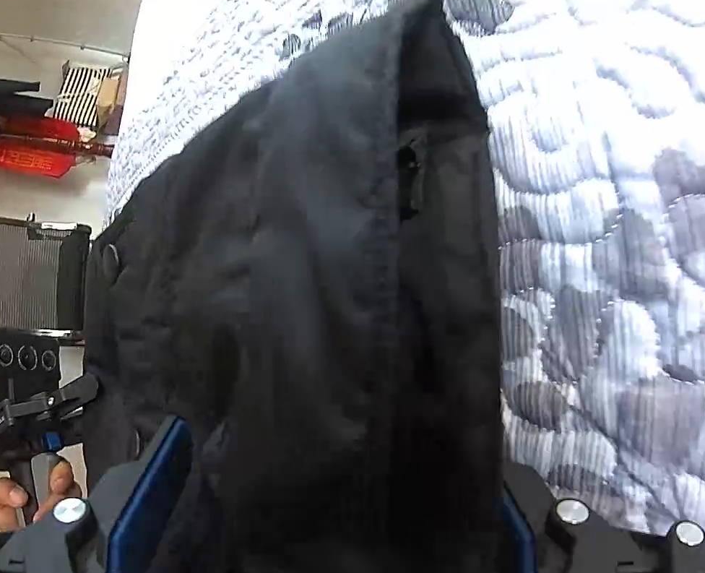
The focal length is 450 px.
Q: For the log: distance between pixel (675, 424) and the spot at (17, 271), in inches? Answer in JSON.
A: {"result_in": 77.8}
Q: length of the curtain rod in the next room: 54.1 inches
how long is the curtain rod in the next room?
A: 54.1 inches
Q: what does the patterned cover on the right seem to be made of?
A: it looks like quilted fabric with stitched seams.
Q: depth from camera for pixel (50, 303)
(Unit: inches) Answer in JSON.
A: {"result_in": 63.3}
Q: How far is it from pixel (600, 28) over to pixel (562, 386), in inches? Answer in JSON.
A: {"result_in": 5.0}
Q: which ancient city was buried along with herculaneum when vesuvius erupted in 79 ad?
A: pompeii was buried along with herculaneum in that eruption.
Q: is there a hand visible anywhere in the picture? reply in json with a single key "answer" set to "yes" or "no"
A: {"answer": "yes"}
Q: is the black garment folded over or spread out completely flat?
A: folded over
Q: I need to know which is nearer the camera, pixel (675, 424) or the spot at (17, 271). Answer in JSON.
A: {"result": "pixel (675, 424)"}
